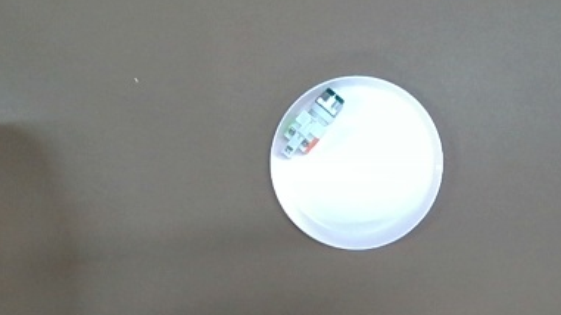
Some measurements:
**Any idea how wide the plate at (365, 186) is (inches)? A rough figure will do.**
About 7 inches, judging by the image.

